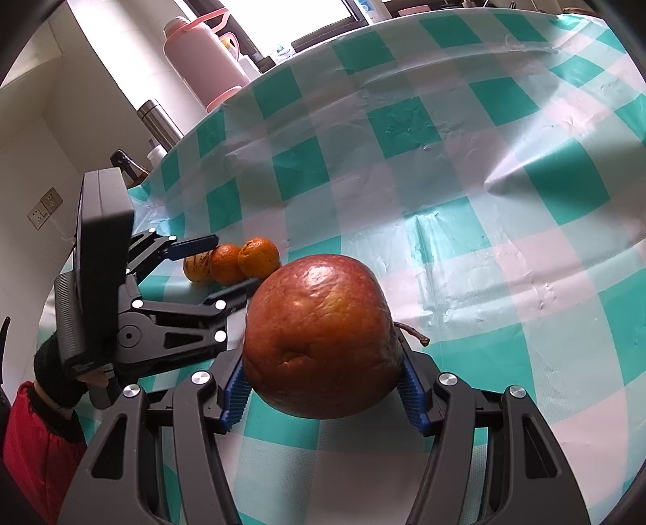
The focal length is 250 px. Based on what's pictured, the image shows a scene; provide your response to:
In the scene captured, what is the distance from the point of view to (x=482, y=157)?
0.531 ft

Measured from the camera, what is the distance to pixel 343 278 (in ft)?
0.27

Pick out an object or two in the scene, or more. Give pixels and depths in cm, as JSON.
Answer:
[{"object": "apple", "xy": [319, 335], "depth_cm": 7.2}]

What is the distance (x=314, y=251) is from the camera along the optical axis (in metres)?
0.22

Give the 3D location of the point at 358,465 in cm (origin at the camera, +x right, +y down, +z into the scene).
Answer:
(1.7, 9.5, 9.3)

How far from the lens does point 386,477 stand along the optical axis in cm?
8.2

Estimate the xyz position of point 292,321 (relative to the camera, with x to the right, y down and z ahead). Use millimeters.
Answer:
(-9, 16, 74)

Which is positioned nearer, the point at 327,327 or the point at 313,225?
the point at 327,327

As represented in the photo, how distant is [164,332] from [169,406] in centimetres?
8.0

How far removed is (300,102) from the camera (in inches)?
9.05

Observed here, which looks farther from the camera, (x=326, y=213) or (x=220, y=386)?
(x=326, y=213)

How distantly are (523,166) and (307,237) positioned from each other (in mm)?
200

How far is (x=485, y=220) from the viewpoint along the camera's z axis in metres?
0.15

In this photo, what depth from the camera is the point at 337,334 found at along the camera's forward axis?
0.07m

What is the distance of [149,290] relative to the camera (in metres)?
0.25

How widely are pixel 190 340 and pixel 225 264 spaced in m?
0.10

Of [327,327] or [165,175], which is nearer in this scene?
[327,327]

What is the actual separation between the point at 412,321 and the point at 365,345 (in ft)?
0.23
